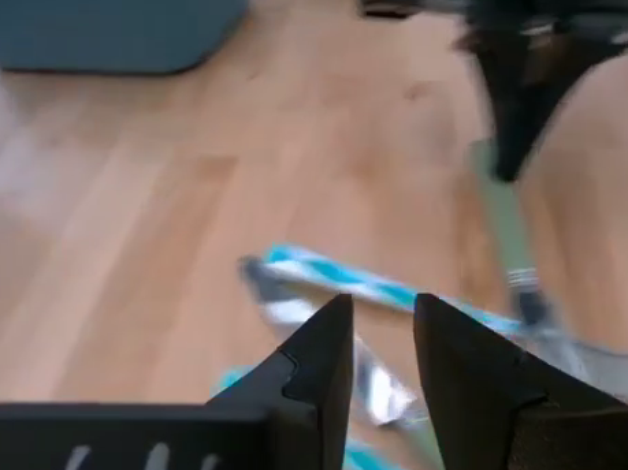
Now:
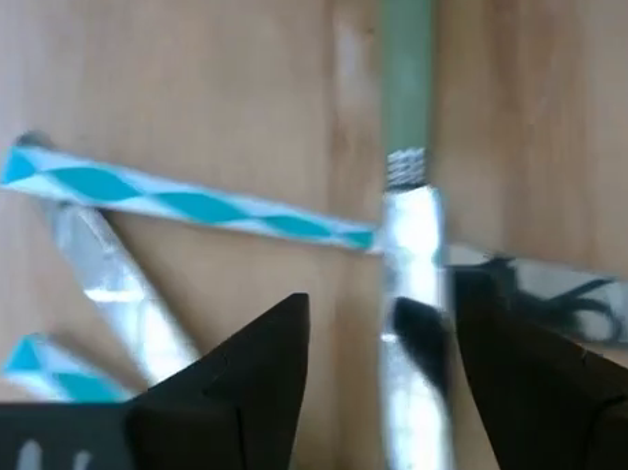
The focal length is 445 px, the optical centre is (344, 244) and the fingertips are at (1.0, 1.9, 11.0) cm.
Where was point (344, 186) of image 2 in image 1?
[472, 306]
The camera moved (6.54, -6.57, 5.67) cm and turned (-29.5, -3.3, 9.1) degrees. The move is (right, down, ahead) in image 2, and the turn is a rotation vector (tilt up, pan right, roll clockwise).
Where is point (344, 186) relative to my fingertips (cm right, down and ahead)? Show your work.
Match in image 1: (472, 306)
Lens distortion: small
Without the rotation = (472, 306) rotated by (29.5, 3.3, -9.1) degrees = (501, 41)
Disparity in x = 501 - 344 = 157 px
Pixels from centre = 501 - 344 = 157 px
Depth = (focal length * move right - pixels from centre * move ahead) / disparity = (445 * 6.54 - 157 * 5.67) / 157 = (2910.3 - 890.19) / 157 = 2020.11 / 157 = 12.9 cm
Right of the camera = (x - centre x) * depth / focal length = (344 - 344) * 12.9 / 445 = 0.0 cm
Down from the camera = (y - centre y) * depth / focal length = (186 - 244) * 12.9 / 445 = -1.7 cm
Offset = (right, down, depth) - fingertips = (0.0, -1.7, 12.9) - (1.0, 1.9, 11.0) = (-1.0, -3.6, 1.9) cm
If I closed now, would that point be between the fingertips? no
